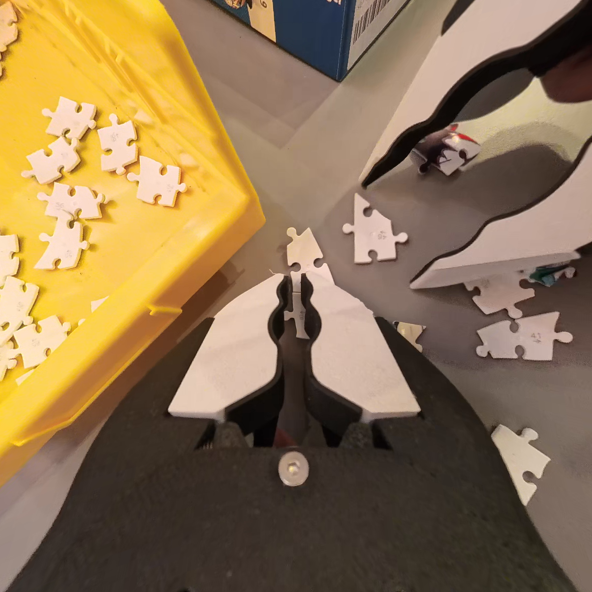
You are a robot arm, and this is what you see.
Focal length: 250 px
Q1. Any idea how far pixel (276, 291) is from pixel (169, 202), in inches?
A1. Approximately 3.9 inches

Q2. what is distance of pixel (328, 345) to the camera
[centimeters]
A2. Approximately 8.1 centimeters

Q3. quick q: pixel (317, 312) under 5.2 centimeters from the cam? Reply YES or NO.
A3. NO

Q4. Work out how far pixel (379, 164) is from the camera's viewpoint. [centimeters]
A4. Approximately 12.6 centimeters

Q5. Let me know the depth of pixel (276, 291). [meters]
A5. Approximately 0.109 meters

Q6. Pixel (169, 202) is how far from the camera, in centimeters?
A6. Approximately 15.3 centimeters

